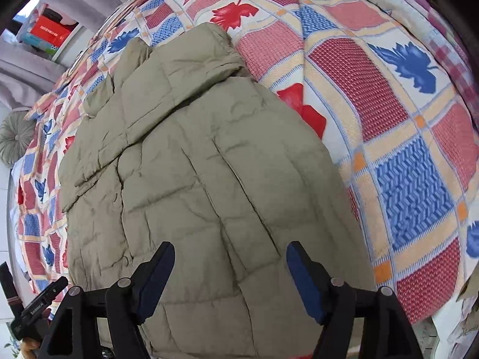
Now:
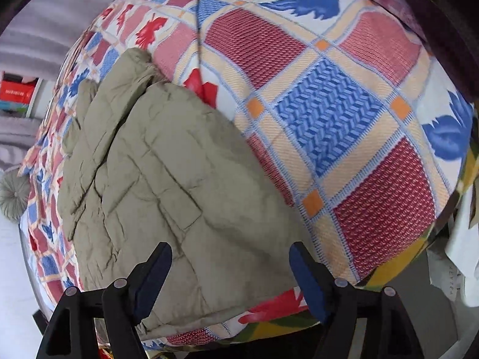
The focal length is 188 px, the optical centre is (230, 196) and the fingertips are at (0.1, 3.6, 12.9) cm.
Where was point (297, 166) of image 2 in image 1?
[379, 235]
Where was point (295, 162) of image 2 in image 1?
[379, 230]
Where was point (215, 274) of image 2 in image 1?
[278, 322]
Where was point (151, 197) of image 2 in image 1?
[212, 216]
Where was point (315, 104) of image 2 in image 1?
[407, 181]
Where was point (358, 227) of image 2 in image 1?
[409, 300]
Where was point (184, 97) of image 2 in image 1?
[290, 113]
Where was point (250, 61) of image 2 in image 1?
[365, 109]
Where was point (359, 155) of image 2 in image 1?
[427, 243]
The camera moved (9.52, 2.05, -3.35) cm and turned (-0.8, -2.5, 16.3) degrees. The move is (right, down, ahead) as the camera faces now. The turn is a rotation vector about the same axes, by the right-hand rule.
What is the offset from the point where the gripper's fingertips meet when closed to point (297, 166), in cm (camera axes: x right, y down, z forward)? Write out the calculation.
Match in image 1: (379, 235)
Lens distortion: too large to triangulate
Depth ≈ 16.4 cm
Right of the camera ≈ 6.2 cm
Down from the camera ≈ -2.8 cm
Offset = (right, down, depth) − fingertips = (6.2, -2.8, 16.4) − (0.1, 3.6, 12.9) = (6.1, -6.4, 3.5) cm
Between the fingers? no
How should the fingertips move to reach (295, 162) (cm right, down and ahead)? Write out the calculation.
Match in image 1: (379, 230)
Lens distortion: too large to triangulate
Depth ≈ 16.5 cm
Right of the camera ≈ 6.1 cm
Down from the camera ≈ -3.2 cm
Offset = (right, down, depth) − fingertips = (6.1, -3.2, 16.5) − (0.1, 3.6, 12.9) = (6.0, -6.8, 3.6) cm
Between the fingers? no
